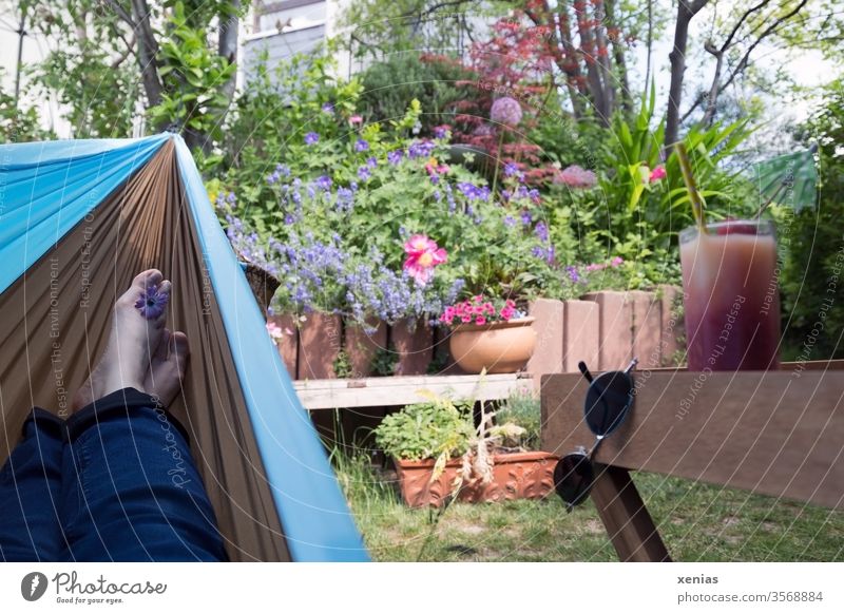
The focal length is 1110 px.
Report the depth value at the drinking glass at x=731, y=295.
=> 91.1 centimetres.
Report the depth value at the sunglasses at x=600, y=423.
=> 96.9 centimetres.
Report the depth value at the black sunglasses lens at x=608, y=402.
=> 95.1 centimetres.
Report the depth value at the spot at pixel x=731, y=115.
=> 128.0 centimetres.
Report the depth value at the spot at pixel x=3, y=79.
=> 129.7 centimetres.
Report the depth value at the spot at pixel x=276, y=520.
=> 105.9 centimetres.
